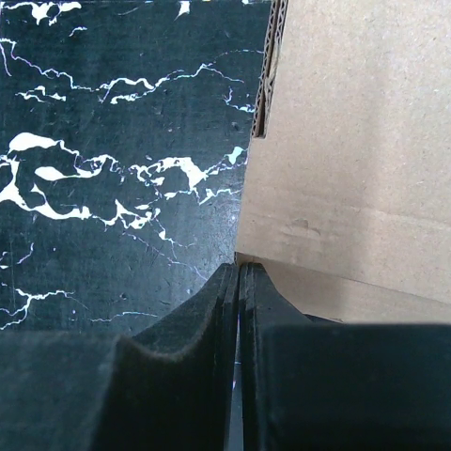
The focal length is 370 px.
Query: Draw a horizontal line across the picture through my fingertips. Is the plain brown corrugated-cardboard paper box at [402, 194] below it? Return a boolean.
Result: False
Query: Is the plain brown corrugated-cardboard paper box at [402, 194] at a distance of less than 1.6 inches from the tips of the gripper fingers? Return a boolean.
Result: False
